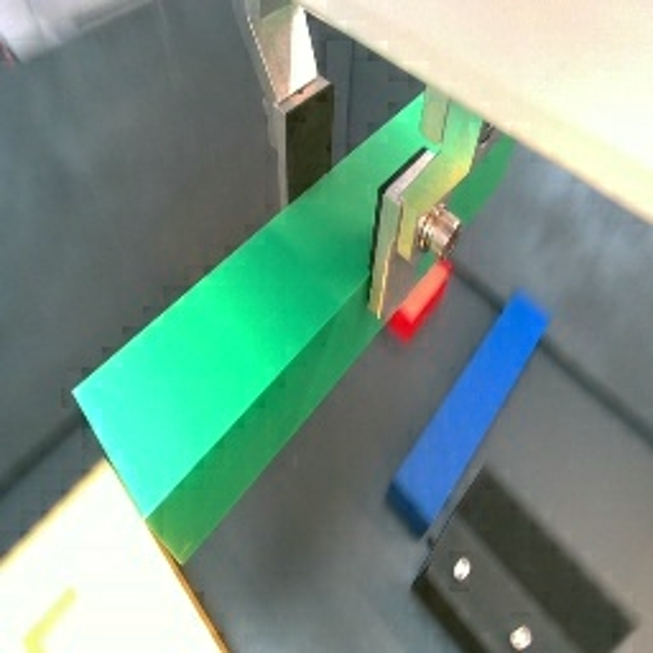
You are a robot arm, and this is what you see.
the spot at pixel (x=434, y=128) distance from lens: 12.6 cm
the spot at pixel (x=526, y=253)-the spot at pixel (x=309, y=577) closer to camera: the spot at pixel (x=309, y=577)
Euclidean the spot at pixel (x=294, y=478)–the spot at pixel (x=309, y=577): 6.0 cm
